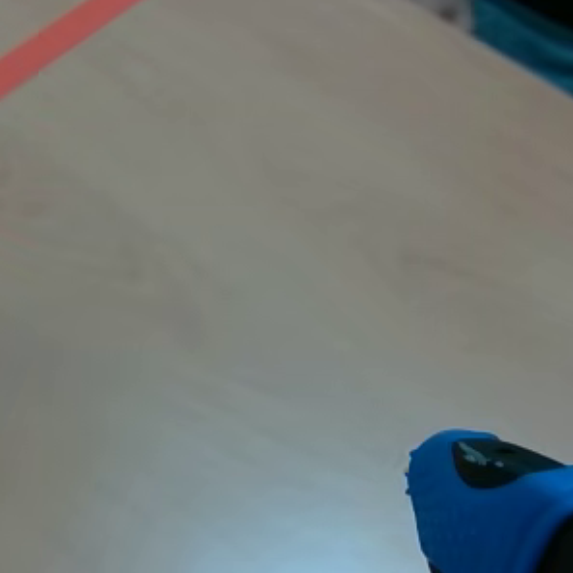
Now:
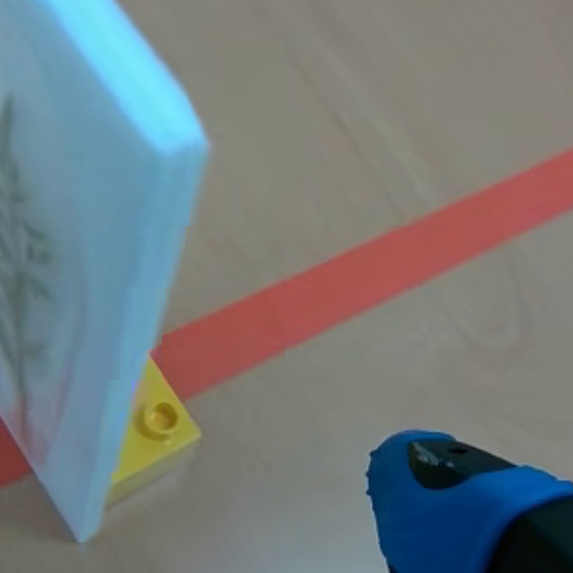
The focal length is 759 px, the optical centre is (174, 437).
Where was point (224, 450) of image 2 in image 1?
out of view
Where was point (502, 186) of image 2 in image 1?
out of view
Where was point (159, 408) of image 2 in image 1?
out of view
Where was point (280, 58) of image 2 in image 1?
out of view
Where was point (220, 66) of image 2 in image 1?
out of view
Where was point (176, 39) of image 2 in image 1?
out of view
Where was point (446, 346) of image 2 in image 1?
out of view
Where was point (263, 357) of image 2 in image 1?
out of view
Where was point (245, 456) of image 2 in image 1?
out of view
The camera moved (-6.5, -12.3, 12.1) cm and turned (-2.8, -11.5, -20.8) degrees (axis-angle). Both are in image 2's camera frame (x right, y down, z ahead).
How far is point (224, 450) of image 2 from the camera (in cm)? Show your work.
Match in image 1: out of view, so can't triangulate
Depth by eye ~ 20.9 cm
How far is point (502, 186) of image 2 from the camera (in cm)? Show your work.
Match in image 1: out of view, so can't triangulate
Depth by eye ~ 25.2 cm
